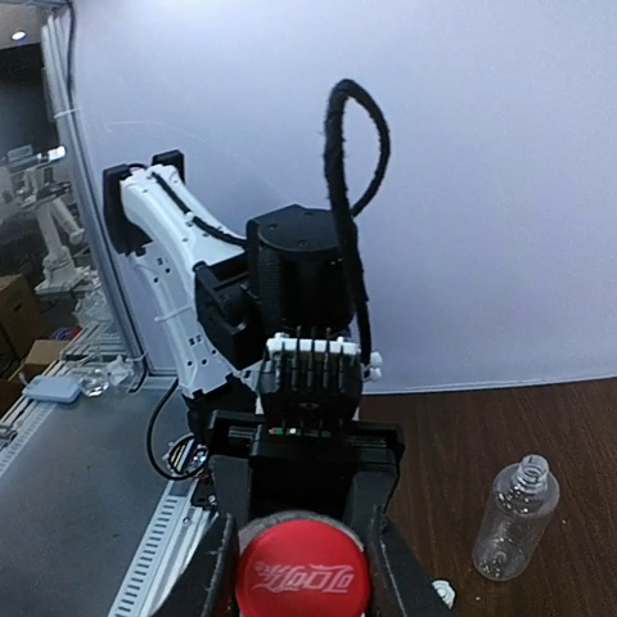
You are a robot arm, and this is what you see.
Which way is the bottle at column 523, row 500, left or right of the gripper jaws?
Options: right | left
right
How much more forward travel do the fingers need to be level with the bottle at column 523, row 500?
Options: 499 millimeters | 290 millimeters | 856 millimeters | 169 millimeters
169 millimeters
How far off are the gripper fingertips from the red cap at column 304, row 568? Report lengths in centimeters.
1.3 centimeters
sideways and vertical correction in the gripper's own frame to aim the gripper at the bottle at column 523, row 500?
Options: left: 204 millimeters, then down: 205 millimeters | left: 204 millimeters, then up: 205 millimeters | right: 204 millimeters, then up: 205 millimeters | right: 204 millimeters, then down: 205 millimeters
right: 204 millimeters, then down: 205 millimeters
